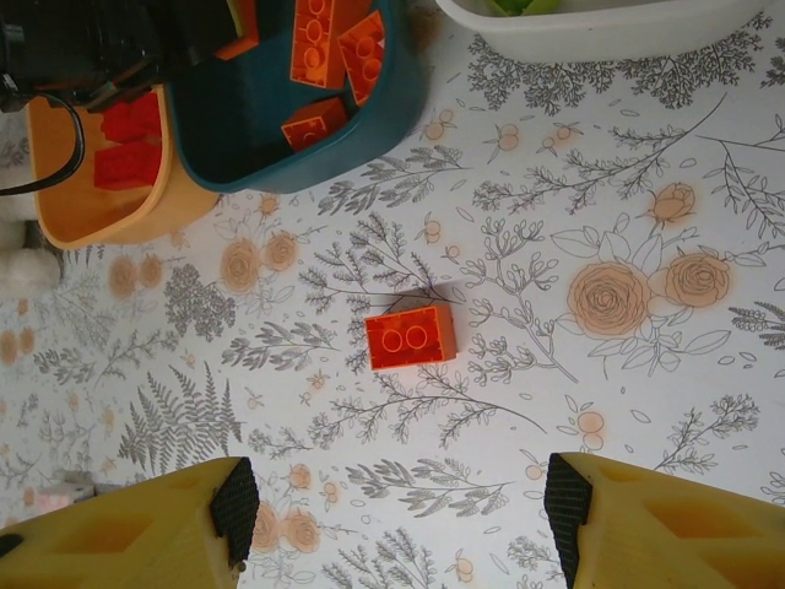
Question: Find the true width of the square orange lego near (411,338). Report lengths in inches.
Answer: 1.2 inches.

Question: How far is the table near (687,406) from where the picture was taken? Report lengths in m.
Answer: 0.231 meters.

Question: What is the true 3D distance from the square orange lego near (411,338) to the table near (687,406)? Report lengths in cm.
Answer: 14.4 centimeters.

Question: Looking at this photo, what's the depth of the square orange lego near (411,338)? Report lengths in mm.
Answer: 276 millimeters.

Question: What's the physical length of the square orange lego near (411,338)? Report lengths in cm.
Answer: 5.2 centimeters.

